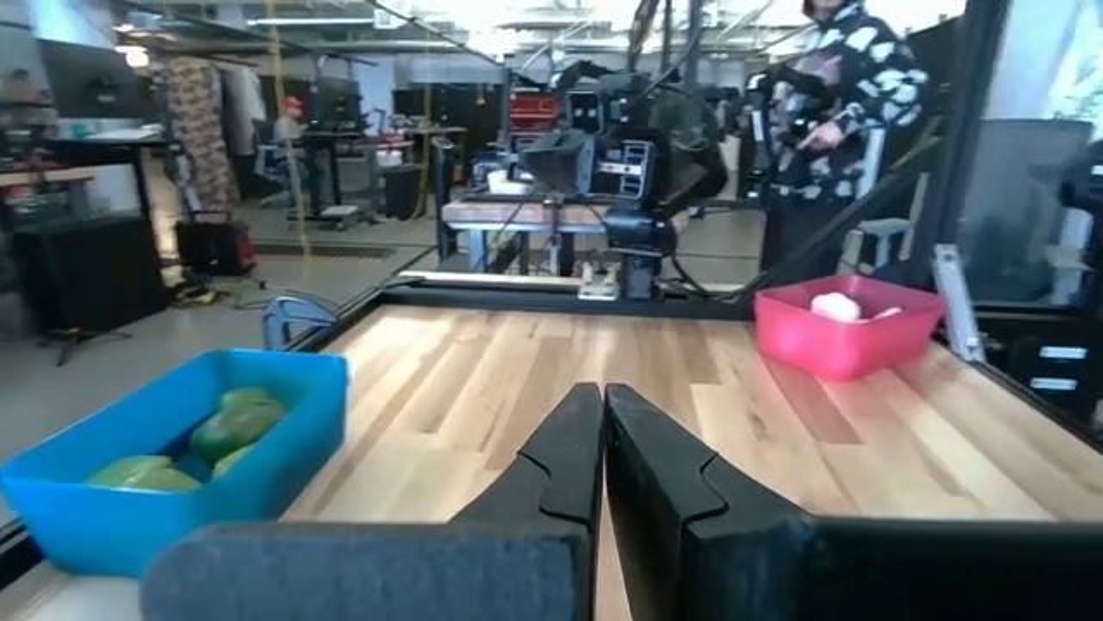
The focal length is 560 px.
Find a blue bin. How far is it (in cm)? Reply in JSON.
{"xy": [100, 528], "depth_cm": 29.7}
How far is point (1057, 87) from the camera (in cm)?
247.1
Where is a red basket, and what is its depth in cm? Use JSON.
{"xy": [840, 351], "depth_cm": 54.8}
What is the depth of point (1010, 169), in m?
2.47
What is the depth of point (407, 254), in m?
4.56
